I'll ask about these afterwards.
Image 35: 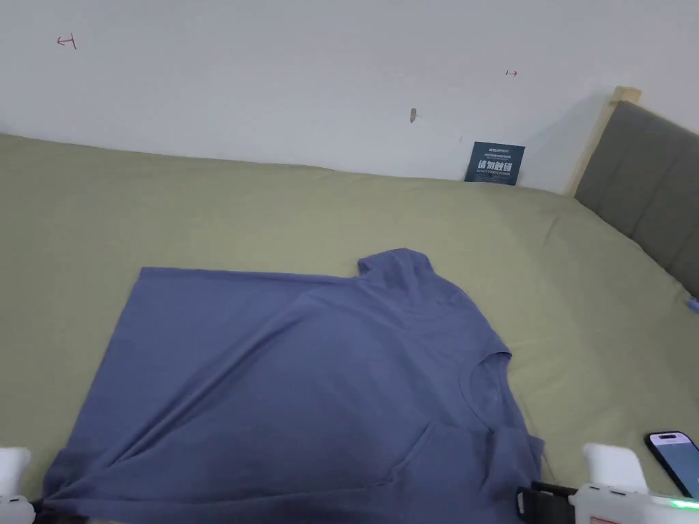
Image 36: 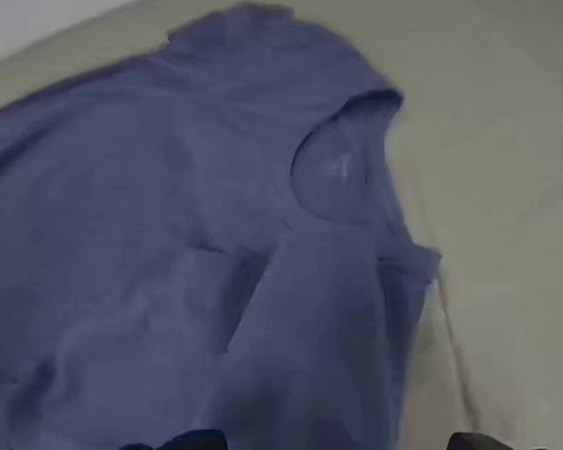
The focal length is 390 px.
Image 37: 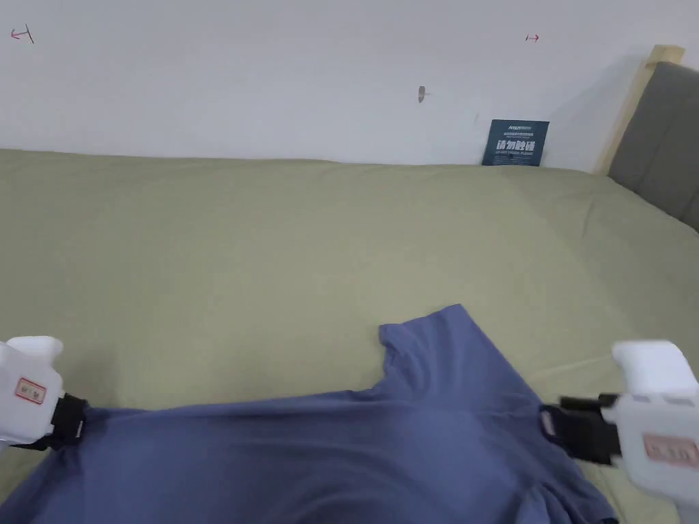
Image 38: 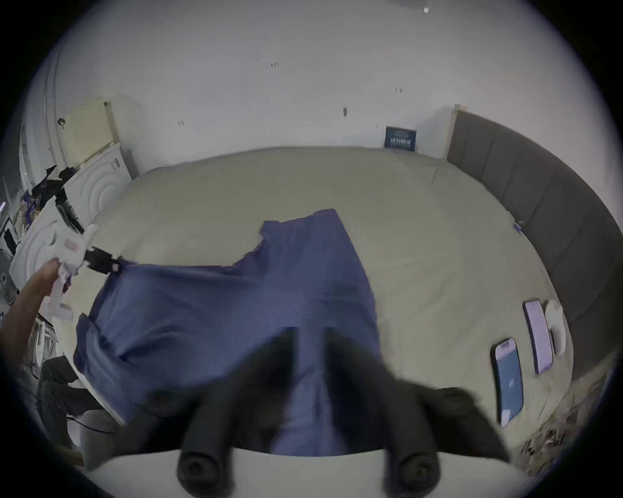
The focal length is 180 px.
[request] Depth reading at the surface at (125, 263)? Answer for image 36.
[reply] 281 millimetres
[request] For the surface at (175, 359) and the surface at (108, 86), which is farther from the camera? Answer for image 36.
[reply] The surface at (108, 86)
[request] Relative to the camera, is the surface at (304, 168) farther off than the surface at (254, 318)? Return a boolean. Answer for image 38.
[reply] True
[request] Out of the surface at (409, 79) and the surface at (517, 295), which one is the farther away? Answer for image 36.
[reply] The surface at (409, 79)
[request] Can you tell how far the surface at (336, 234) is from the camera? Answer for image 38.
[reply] 355 millimetres
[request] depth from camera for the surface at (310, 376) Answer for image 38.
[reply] 188 millimetres
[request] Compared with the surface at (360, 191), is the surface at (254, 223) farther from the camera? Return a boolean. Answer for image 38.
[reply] False
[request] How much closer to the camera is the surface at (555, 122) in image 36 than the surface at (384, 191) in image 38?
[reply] 212 millimetres
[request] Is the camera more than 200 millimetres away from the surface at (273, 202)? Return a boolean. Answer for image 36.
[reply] True
